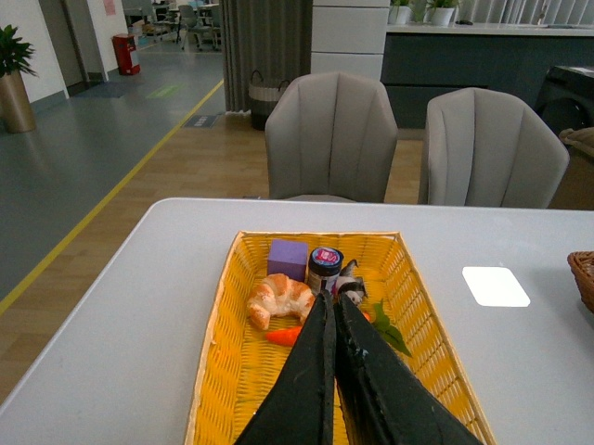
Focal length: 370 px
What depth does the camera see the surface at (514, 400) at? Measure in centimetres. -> 44.1
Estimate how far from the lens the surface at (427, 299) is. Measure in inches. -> 19.4
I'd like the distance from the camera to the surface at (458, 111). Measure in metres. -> 1.108
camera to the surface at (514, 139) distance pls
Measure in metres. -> 1.149
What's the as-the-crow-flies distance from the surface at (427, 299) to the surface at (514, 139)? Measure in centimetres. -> 91.0
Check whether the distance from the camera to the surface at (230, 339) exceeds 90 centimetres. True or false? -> False
